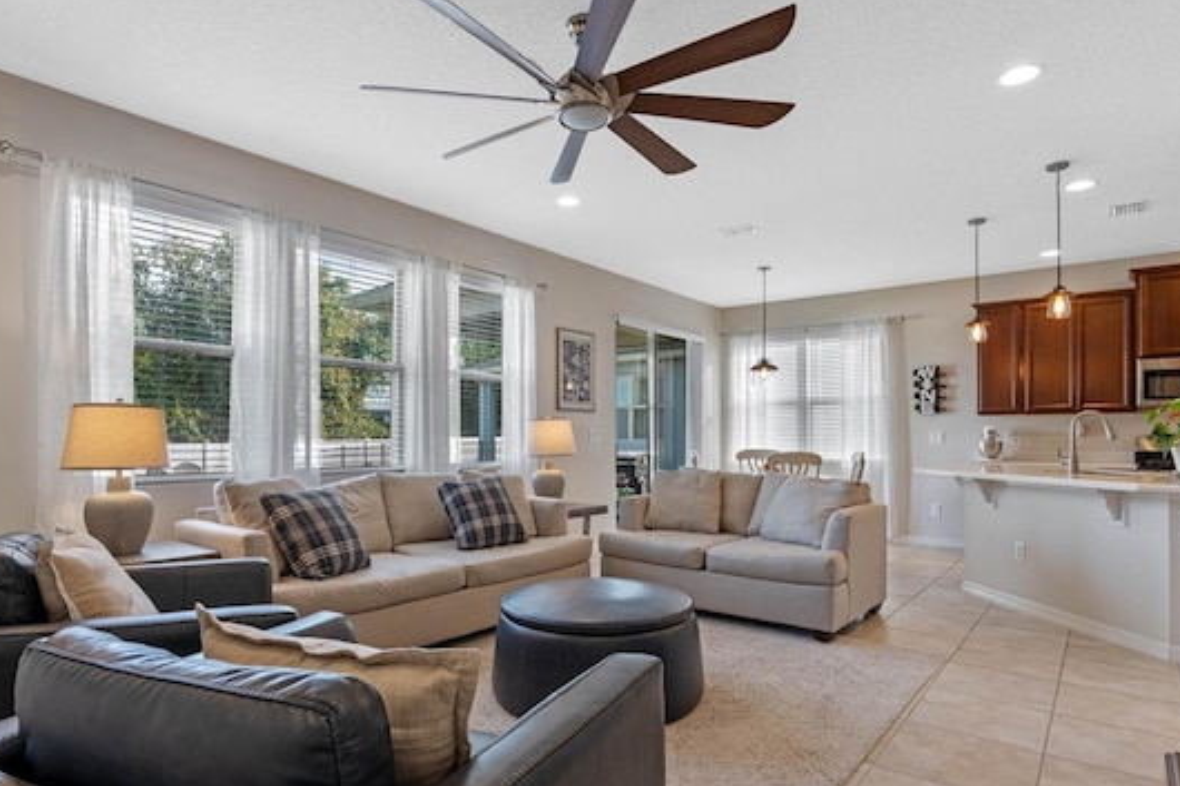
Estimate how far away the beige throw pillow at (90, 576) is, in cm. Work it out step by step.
Edges: (46, 608), (157, 609)
Actual size ≈ 28.9 cm
Apparent size = sqrt((157 - 46)^2 + (609 - 608)^2) = 111 px
Focal length ≈ 680 px
Depth = focal length * actual size / apparent size = 680 * 28.9 / 111 = 177.0 cm
